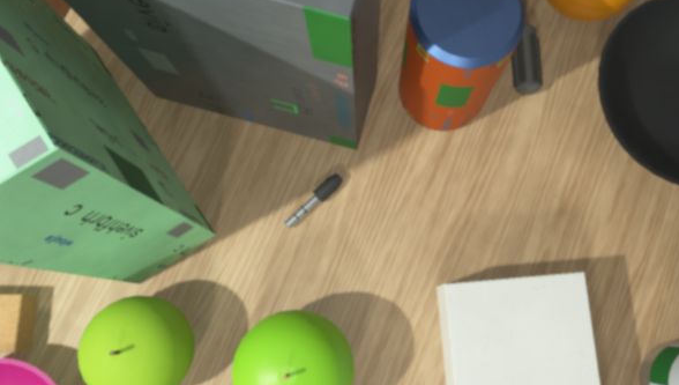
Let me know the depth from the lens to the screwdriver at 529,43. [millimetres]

The depth is 432 mm.

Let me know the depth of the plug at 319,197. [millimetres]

The depth is 425 mm.

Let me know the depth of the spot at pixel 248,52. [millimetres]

The depth is 317 mm.

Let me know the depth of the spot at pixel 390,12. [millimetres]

The depth is 464 mm.

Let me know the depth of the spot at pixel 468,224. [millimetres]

The depth is 427 mm.

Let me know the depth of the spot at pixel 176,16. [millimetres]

The depth is 300 mm.

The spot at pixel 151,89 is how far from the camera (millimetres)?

Estimated at 440 mm.

